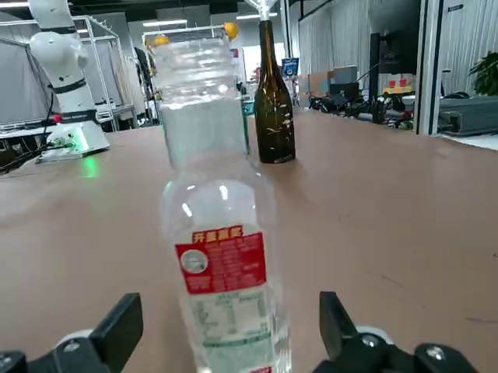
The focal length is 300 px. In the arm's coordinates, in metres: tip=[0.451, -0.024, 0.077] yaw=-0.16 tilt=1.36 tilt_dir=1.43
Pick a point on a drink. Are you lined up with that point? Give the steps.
Drink: at (222, 234)
Where the gripper would land if lowered straight down: (233, 293)
Gap right in the image ≈ 0.000 m
Gap up in the image ≈ -0.008 m (measured parallel to the ground, though from here the point appears above the landing spot)
Image right, in the arm's axes = (cos(yaw), sin(yaw)) = (cos(-0.16), sin(-0.16)) = (0.987, -0.159)
Image up, in the arm's axes = (-sin(yaw), cos(yaw)) = (0.159, 0.987)
Move = gap right · image right + gap up · image up = 0.000 · (0.987, -0.159) + (-0.008) · (0.159, 0.987) = (-0.001, -0.008) m
Goal = tip + move = (0.451, -0.024) + (-0.001, -0.008) = (0.450, -0.032) m
Distance to move = √((-0.001)² + (-0.008)²) = 0.008 m
Lined up (within 0.02 m)? 0.008 < 0.02, so yes
